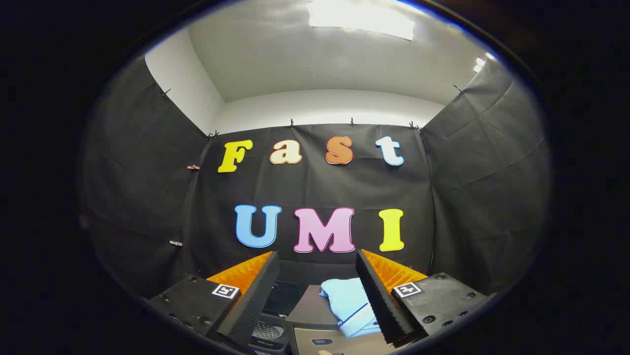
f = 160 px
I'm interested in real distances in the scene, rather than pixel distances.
(1) From point column 223, row 215, how far is point column 246, row 166?
Solution: approx 43.6 centimetres
(2) From point column 345, row 181, how far is point column 275, row 183?
Solution: approx 45.3 centimetres
(3) From point column 434, row 204, how far is point column 422, row 191?
Solution: approx 14.4 centimetres
(4) which is deeper point column 383, row 150 or point column 223, row 215
Solution: Point column 383, row 150 is the more distant one.
(5) Looking at this photo, what's the depth of point column 345, row 181?
Solution: 102.0 centimetres, roughly.
